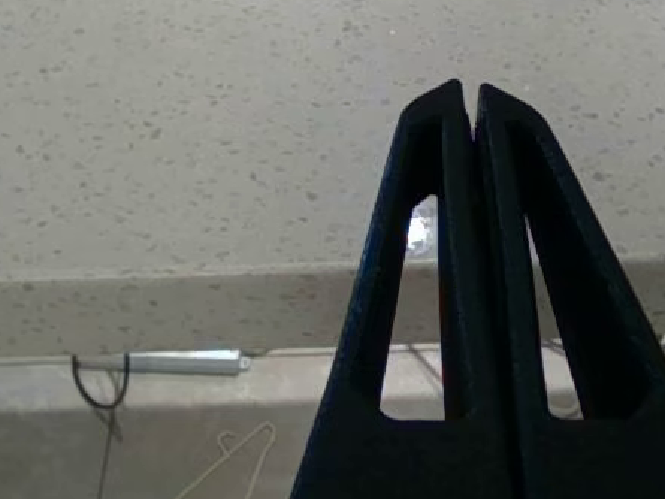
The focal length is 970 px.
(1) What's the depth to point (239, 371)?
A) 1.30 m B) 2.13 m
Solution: A) 1.30 m
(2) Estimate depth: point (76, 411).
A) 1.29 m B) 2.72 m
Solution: A) 1.29 m
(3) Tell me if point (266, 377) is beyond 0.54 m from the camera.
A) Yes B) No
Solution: A) Yes
